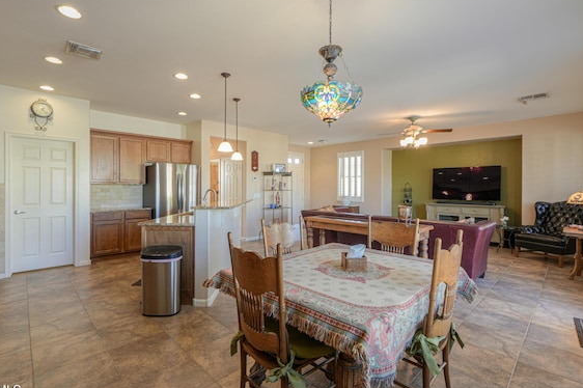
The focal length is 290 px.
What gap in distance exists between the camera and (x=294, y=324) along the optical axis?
147 cm

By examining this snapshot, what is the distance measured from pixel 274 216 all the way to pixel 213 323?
4877mm

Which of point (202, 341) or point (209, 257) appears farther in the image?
point (209, 257)

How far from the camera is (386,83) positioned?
155 inches

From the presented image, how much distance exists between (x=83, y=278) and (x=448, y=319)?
4522 mm

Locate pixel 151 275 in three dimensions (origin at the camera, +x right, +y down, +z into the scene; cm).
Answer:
(-145, 84, 297)

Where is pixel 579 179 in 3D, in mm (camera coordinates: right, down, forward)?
(5286, -263, 5605)

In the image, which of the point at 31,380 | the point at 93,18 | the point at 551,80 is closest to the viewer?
the point at 31,380

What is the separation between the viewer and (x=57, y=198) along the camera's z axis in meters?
4.48

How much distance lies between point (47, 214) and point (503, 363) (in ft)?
19.3

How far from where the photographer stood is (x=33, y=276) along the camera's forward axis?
4.07 m

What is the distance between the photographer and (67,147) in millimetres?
4559

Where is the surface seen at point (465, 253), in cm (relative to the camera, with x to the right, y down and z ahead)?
(229, 79, 398)

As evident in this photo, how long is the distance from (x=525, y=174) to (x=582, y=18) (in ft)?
14.9

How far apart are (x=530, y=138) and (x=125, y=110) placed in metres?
7.90

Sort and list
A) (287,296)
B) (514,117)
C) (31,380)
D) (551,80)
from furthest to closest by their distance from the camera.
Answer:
(514,117), (551,80), (31,380), (287,296)

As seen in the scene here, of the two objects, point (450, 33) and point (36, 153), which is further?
point (36, 153)

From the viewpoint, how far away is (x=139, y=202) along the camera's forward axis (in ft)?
19.2

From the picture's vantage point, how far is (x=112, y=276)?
13.7 feet

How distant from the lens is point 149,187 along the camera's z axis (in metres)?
5.62

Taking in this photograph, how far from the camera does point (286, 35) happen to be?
104 inches

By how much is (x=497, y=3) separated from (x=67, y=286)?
5399mm

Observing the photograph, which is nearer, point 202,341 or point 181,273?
point 202,341
